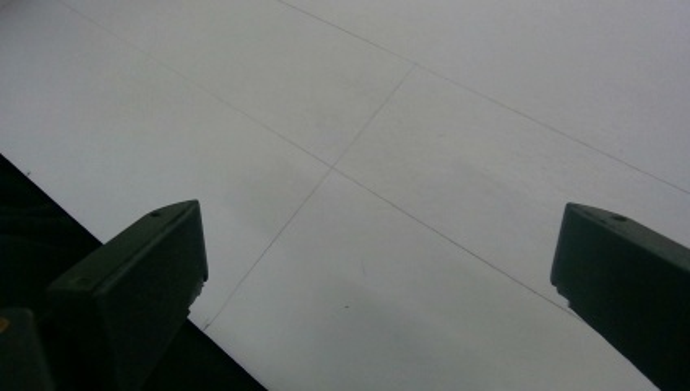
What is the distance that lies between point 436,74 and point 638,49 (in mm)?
130

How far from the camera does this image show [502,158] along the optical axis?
7.94 inches

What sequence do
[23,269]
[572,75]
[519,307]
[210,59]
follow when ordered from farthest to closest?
[210,59] > [572,75] > [23,269] > [519,307]

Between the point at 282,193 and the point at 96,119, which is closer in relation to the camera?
the point at 282,193

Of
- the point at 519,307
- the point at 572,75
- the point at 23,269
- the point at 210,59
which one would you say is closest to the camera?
the point at 519,307

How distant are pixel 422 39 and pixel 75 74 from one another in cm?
24.3

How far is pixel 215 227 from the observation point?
196 mm

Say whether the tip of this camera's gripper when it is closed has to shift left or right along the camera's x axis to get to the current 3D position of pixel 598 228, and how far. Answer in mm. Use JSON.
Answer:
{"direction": "right", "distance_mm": 49}

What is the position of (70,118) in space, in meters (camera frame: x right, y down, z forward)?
(-0.181, -0.051, 0.232)

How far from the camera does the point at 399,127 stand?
0.703ft

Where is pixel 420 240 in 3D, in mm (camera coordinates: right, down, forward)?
(40, 24, 187)

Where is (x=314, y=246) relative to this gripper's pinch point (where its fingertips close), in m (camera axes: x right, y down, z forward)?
(-0.025, 0.021, 0.077)

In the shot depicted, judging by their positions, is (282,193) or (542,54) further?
(542,54)

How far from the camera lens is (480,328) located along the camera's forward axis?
168mm

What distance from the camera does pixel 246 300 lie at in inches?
7.09

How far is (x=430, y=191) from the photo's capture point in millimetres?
197

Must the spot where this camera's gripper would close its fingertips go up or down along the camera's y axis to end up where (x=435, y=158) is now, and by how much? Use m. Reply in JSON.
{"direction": "up", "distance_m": 0.027}

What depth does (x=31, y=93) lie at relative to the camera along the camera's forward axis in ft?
0.795

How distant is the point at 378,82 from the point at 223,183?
11.6 cm

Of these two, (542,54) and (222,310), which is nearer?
(222,310)

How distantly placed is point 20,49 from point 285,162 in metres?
0.227

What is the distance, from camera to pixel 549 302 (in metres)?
0.170

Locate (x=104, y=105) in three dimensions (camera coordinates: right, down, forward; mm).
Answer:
(-160, -60, 235)

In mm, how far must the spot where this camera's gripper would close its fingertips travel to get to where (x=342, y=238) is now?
80

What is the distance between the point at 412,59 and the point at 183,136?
15.6 cm

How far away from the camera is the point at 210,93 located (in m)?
0.233
